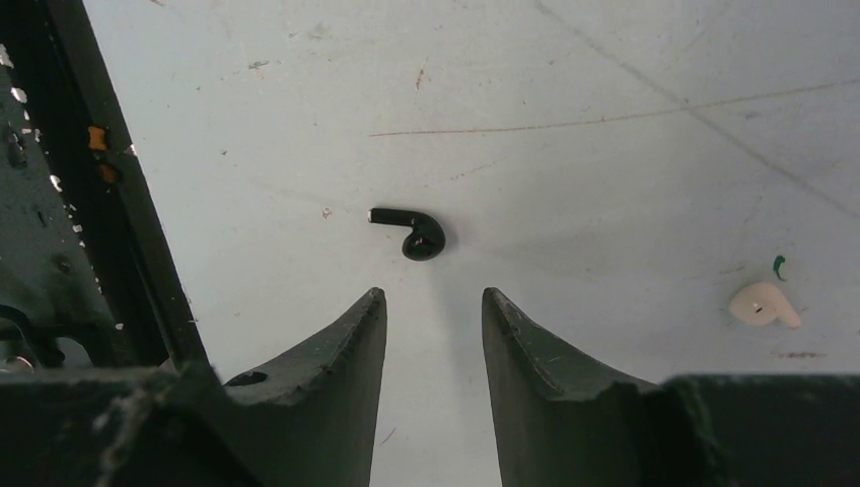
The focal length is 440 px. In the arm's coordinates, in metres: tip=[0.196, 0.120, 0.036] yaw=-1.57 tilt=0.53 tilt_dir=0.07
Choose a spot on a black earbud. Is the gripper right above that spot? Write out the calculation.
Black earbud: at (425, 240)
Where the gripper would land: (435, 259)
Offset right in the image ≈ -0.003 m
Offset up in the image ≈ 0.010 m
Image right, in the arm's axes = (cos(yaw), sin(yaw)) = (cos(-1.57), sin(-1.57)) = (0.001, -1.000)
Image up, in the arm's axes = (-sin(yaw), cos(yaw)) = (1.000, 0.001)
Move = offset right × image right + offset up × image up = -0.003 × (0.001, -1.000) + 0.010 × (1.000, 0.001) = (0.010, 0.003) m
New position = tip + move = (0.196, 0.120) + (0.010, 0.003) = (0.206, 0.123) m
Length of the move = √(0.010² + 0.003²) = 0.010 m
Lined up (within 0.02 m)? 0.010 < 0.02, so yes
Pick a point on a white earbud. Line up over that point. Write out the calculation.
White earbud: at (760, 304)
Where the gripper would land: (435, 259)
Offset right in the image ≈ 0.129 m
Offset up in the image ≈ -0.015 m
Image right, in the arm's axes = (cos(yaw), sin(yaw)) = (cos(-1.57), sin(-1.57)) = (0.001, -1.000)
Image up, in the arm's axes = (-sin(yaw), cos(yaw)) = (1.000, 0.001)
Move = offset right × image right + offset up × image up = 0.129 × (0.001, -1.000) + (-0.015) × (1.000, 0.001) = (-0.015, -0.129) m
New position = tip + move = (0.196, 0.120) + (-0.015, -0.129) = (0.181, -0.009) m
Length of the move = √((-0.015)² + (-0.129)²) = 0.130 m
Lined up already (within 0.02 m)? 0.130 ≥ 0.02, so no
